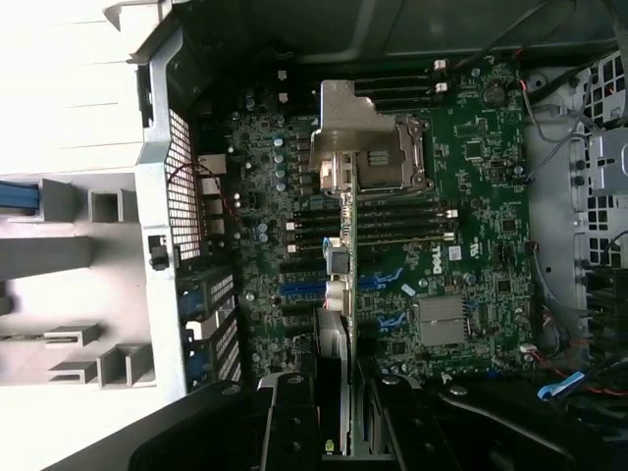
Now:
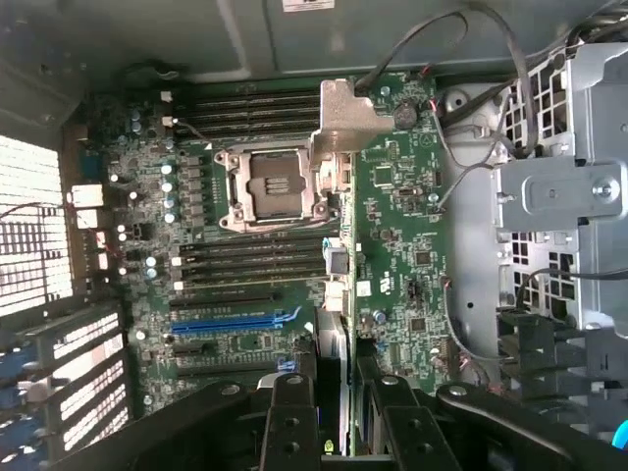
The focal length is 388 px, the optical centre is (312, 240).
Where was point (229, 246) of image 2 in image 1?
[333, 214]
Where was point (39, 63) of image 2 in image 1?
[201, 39]
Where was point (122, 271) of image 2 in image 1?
[236, 235]
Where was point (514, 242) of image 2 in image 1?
[590, 211]
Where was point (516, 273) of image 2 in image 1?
[592, 239]
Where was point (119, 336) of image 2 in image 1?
[232, 297]
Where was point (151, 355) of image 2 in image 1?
[260, 315]
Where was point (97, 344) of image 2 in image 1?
[225, 300]
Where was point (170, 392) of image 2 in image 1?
[276, 349]
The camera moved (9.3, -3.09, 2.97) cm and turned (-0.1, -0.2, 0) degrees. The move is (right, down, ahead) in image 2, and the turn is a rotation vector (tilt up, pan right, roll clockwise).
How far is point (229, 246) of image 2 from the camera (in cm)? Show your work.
Same point in image 1: (333, 214)
Lens distortion: small
Without the rotation = (333, 214) rotated by (0.1, 0.2, 0) degrees = (334, 213)
Parallax in x = 334 - 229 = 105 px
Pixels from centre = 334 - 312 = 22 px
Depth = (focal length × move right - pixels from centre × move ahead) / parallax = (388 × 9.3 - 22 × 2.97) / 105 = (3608.4 - 65.34) / 105 = 3543.06 / 105 = 33.7 cm
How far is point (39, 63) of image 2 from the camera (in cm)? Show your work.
Same point in image 1: (201, 39)
Lens distortion: small
Without the rotation = (201, 39) rotated by (0.1, 0.2, 0) degrees = (202, 38)
Parallax in x = 202 - 39 = 163 px
Pixels from centre = 202 - 312 = -110 px
Depth = (focal length × move right - pixels from centre × move ahead) / parallax = (388 × 9.3 - (-110) × 2.97) / 163 = (3608.4 - (-326.7)) / 163 = 3935.1 / 163 = 24.1 cm
